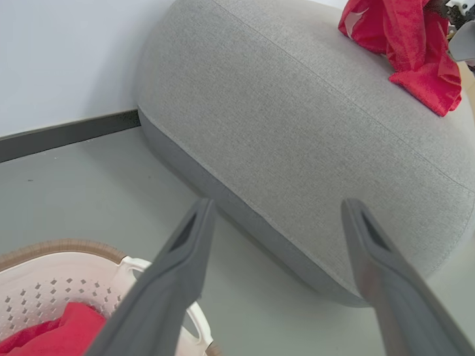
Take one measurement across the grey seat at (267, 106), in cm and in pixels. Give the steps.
Physical size ≈ 52.4 cm
Edge pixels: (156, 27), (461, 244)
Size in pixels = sqrt((461 - 156)^2 + (244 - 27)^2) = 374 px
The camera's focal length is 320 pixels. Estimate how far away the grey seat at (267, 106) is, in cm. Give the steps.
Distance = focal length * physical size / size in pixels = 320 * 52.4 / 374 = 44.8 cm
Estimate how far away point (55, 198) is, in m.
0.473
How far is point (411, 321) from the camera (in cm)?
6.7
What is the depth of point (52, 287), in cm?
29.2
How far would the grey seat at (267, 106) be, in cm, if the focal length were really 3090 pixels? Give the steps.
Distance = focal length * physical size / size in pixels = 3090 * 52.4 / 374 = 432.9 cm
